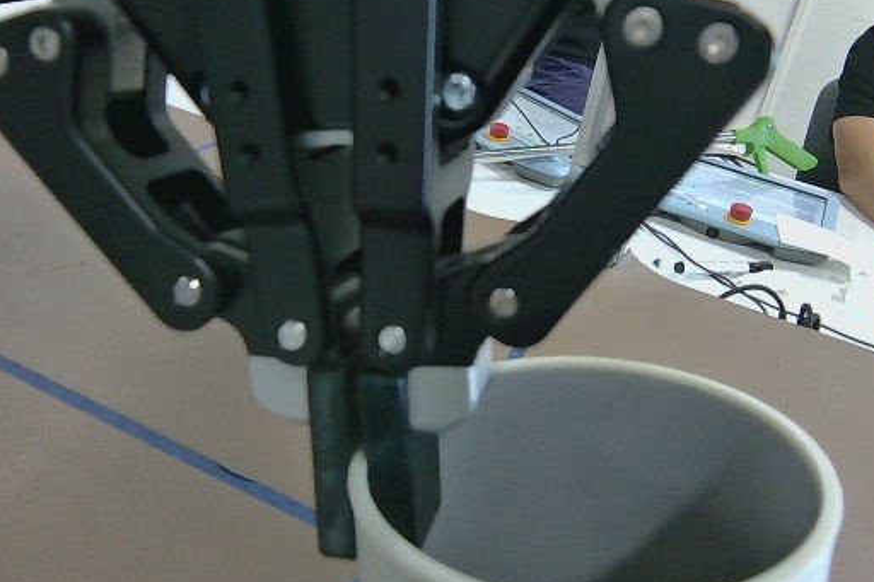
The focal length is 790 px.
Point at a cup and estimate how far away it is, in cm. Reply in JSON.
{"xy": [635, 511], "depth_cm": 18.9}
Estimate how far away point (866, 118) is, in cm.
132.7
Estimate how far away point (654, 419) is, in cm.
18.2
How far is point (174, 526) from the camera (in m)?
0.406
